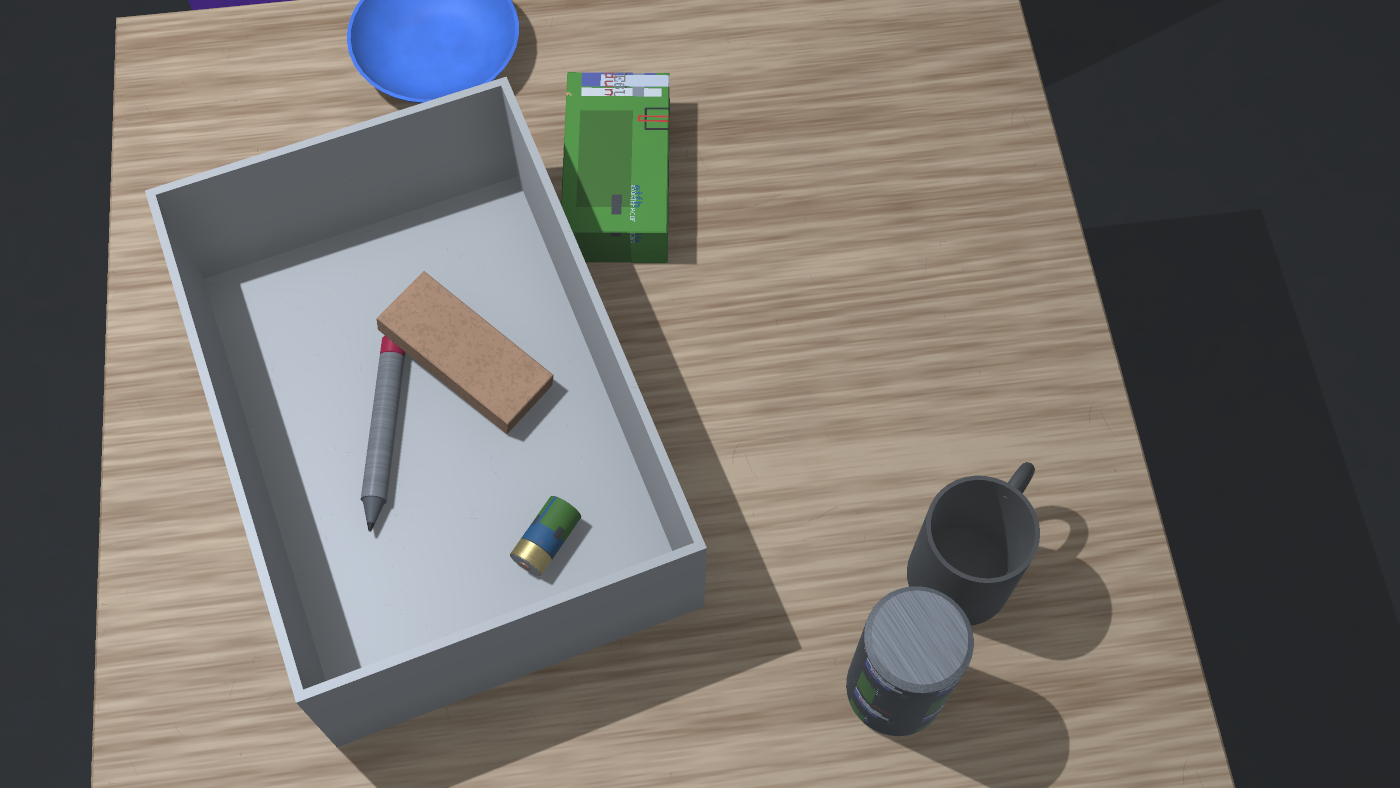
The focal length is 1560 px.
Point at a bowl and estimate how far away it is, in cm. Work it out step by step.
Location: (431, 44)
Edge pixels: (349, 51), (513, 51)
Size in pixels = 513 - 349 = 164 px
Actual size ≈ 12.9 cm
Depth = focal length · actual size / size in pixels = 1560 · 12.9 / 164 = 122.7 cm
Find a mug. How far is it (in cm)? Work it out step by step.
Location: (977, 542)
Edge pixels: (932, 501), (1030, 562)
Size in pixels = √((1030 - 932)² + (562 - 501)²) = 115 px
Actual size ≈ 7.6 cm
Depth = focal length · actual size / size in pixels = 1560 · 7.6 / 115 = 103.1 cm
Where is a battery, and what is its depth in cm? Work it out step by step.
Location: (545, 535)
Edge pixels: (523, 568), (568, 503)
Size in pixels = √((568 - 523)² + (568 - 503)²) = 79 px
Actual size ≈ 5.4 cm
Depth = focal length · actual size / size in pixels = 1560 · 5.4 / 79 = 106.6 cm
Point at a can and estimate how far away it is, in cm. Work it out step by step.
Location: (908, 660)
Edge pixels: (860, 637), (955, 685)
Size in pixels = √((955 - 860)² + (685 - 637)²) = 106 px
Actual size ≈ 6.3 cm
Depth = focal length · actual size / size in pixels = 1560 · 6.3 / 106 = 92.7 cm
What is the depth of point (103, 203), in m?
2.007
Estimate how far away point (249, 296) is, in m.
1.163
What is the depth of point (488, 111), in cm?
112.5
